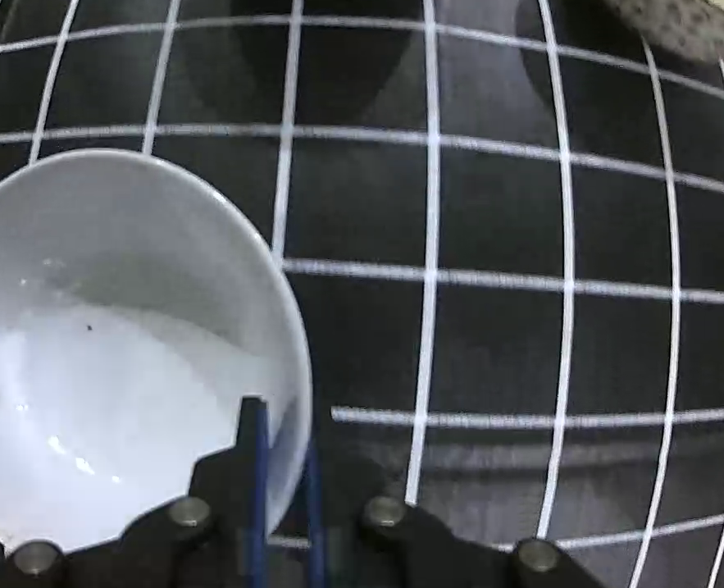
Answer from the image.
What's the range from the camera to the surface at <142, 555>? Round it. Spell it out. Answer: six centimetres
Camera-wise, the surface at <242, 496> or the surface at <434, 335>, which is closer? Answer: the surface at <242, 496>
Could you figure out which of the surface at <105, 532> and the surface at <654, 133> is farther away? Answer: the surface at <654, 133>
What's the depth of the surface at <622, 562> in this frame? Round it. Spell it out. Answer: eighteen centimetres
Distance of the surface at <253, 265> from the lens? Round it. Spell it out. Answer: twelve centimetres
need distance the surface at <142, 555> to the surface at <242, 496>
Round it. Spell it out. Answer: two centimetres
